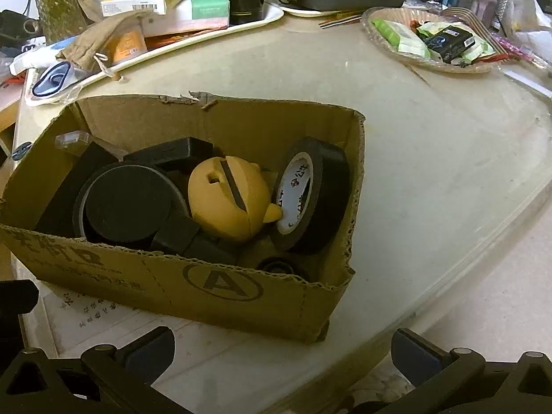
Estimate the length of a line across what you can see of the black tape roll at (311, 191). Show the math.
Physical span ≈ 6.6 cm
Edge pixels: (295, 252), (325, 142)
Span in the image = sqrt((325 - 295)^2 + (252 - 142)^2) = 114 px
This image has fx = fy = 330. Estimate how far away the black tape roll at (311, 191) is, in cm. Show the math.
Distance from the camera = focal length * physical span / span in the image = 330 * 6.6 / 114 = 19.1 cm
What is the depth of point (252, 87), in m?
0.351
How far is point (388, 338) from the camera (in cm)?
21.1
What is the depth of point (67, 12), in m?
0.363
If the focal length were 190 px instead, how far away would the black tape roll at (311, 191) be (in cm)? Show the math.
Distance from the camera = focal length * physical span / span in the image = 190 * 6.6 / 114 = 11.0 cm
